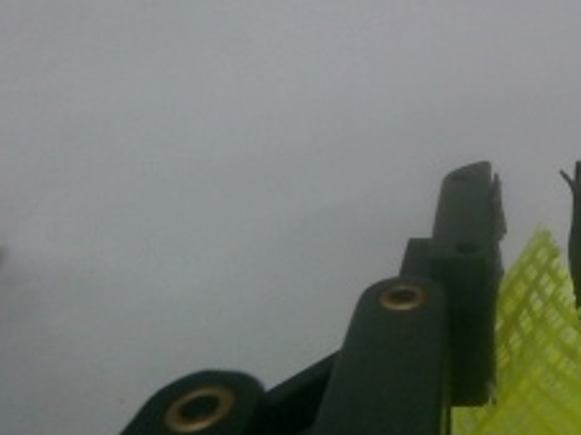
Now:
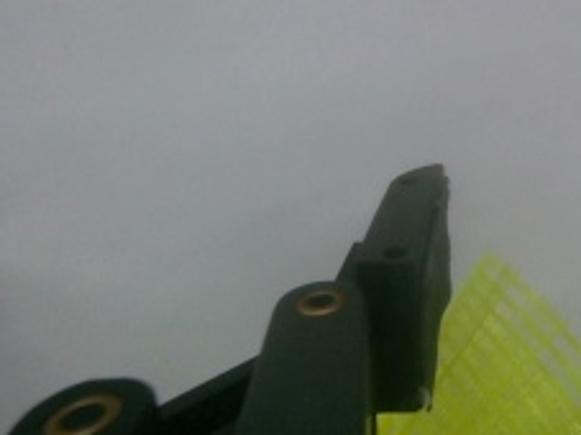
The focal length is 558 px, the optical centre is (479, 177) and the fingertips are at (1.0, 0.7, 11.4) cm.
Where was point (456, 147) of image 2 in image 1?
[473, 143]
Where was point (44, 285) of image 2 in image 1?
[72, 274]
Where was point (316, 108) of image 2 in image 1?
[334, 107]
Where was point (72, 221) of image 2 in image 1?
[98, 213]
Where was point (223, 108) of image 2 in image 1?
[244, 107]
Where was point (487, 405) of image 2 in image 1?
[525, 396]
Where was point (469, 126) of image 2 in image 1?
[485, 122]
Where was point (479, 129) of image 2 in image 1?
[495, 125]
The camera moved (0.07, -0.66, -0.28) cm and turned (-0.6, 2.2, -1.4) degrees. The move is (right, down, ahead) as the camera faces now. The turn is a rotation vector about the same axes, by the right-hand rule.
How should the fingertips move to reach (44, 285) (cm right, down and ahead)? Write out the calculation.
Same point in image 1: (72, 274)
Lens distortion: small
Without the rotation = (72, 274) rotated by (0.6, -2.2, 1.4) degrees = (37, 260)
Disparity in y = 260 - 285 = -25 px
Pixels from centre = 260 - 177 = 83 px
Depth = (focal length * move down - pixels from centre * move ahead) / disparity = (558 * (-0.66) - 83 * (-0.28)) / (-25) = (-368.28 - (-23.24)) / (-25) = -345.04 / (-25) = 13.8 cm
Right of the camera = (x - centre x) * depth / focal length = (44 - 479) * 13.8 / 558 = -10.8 cm
Down from the camera = (y - centre y) * depth / focal length = (285 - 177) * 13.8 / 558 = 2.7 cm
Offset = (right, down, depth) - fingertips = (-10.8, 2.7, 13.8) - (1.0, 0.7, 11.4) = (-11.8, 2.0, 2.4) cm
Between the fingers? no
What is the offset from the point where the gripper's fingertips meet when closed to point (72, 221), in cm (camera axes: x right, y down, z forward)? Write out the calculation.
Same point in image 1: (98, 213)
Lens distortion: small
Without the rotation = (98, 213) rotated by (0.6, -2.2, 1.4) degrees = (65, 198)
Disparity in y = 198 - 221 = -23 px
Pixels from centre = 198 - 177 = 21 px
Depth = (focal length * move down - pixels from centre * move ahead) / disparity = (558 * (-0.66) - 21 * (-0.28)) / (-23) = (-368.28 - (-5.88)) / (-23) = -362.4 / (-23) = 15.8 cm
Right of the camera ~ -11.7 cm
Down from the camera ~ 1.3 cm
Offset = (right, down, depth) - fingertips = (-11.7, 1.3, 15.8) - (1.0, 0.7, 11.4) = (-12.7, 0.6, 4.4) cm
Between the fingers? no
